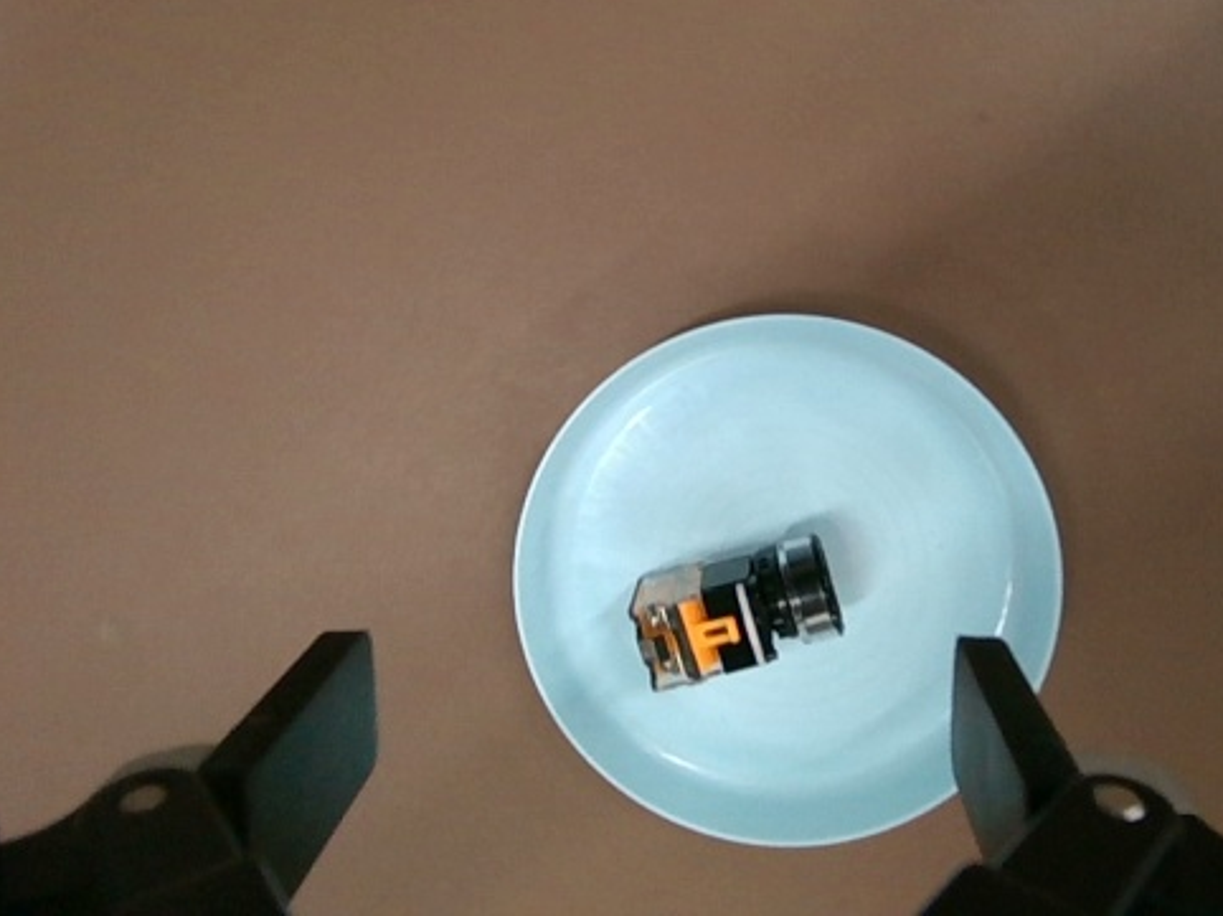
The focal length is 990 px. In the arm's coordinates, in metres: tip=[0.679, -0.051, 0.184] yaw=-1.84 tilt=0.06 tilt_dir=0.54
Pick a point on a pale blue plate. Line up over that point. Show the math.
Pale blue plate: at (754, 432)
Going straight down, the gripper lands at: (721, 475)
Gap right in the image ≈ 0.012 m
Gap up in the image ≈ 0.015 m
Image right, in the arm's axes = (cos(yaw), sin(yaw)) = (cos(-1.84), sin(-1.84)) = (-0.266, -0.964)
Image up, in the arm's axes = (-sin(yaw), cos(yaw)) = (0.964, -0.266)
Move = gap right * image right + gap up * image up = 0.012 * (-0.266, -0.964) + 0.015 * (0.964, -0.266) = (0.011, -0.016) m
Goal = tip + move = (0.679, -0.051) + (0.011, -0.016) = (0.690, -0.067) m
Length of the move = sqrt(0.011^2 + (-0.016)^2) = 0.019 m
Lined up before moving (within 0.02 m)? 0.019 < 0.02, so yes
